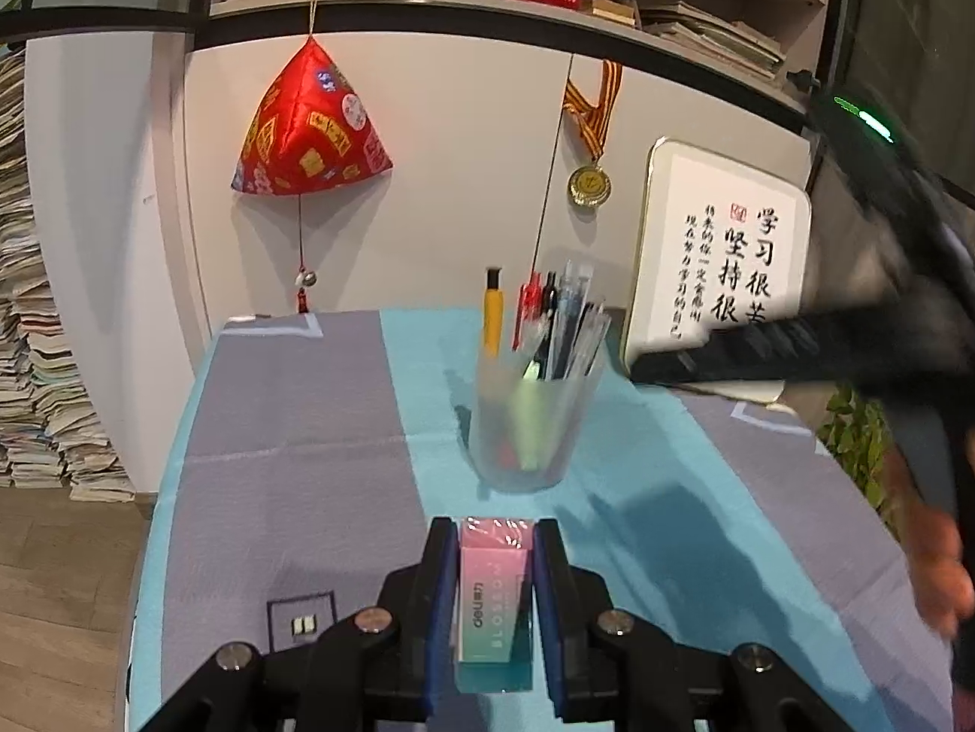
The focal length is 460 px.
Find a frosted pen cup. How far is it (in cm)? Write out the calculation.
Location: (525, 426)
Opposite edges: (470, 420), (582, 420)
Span in pixels = 582 − 470 = 112 px
Actual span ≈ 7.1 cm
Distance = focal length × actual span / span in pixels = 460 × 7.1 / 112 = 29.2 cm
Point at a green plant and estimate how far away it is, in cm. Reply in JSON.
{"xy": [855, 432], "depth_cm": 53.5}
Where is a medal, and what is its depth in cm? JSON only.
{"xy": [587, 185], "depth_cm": 61.6}
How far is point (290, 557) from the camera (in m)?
0.24
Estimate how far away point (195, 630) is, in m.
0.19
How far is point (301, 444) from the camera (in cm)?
30.8
